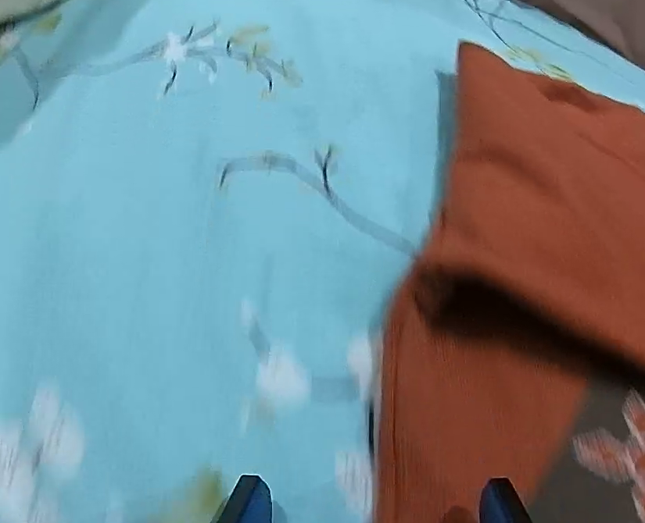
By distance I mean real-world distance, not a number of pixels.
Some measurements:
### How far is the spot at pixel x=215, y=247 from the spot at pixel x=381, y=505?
10.7 cm

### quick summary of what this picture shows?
A folded rust-coloured cloth with a dark patterned section lies on light blue floral fabric, with two dark gripper tips at the bottom edge.

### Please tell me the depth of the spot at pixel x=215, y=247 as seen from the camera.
17.5 cm

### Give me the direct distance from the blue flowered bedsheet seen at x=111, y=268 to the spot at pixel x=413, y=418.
11.4 cm

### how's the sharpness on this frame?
soft, with some motion blur

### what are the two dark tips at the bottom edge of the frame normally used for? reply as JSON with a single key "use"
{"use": "gripping and holding objects"}

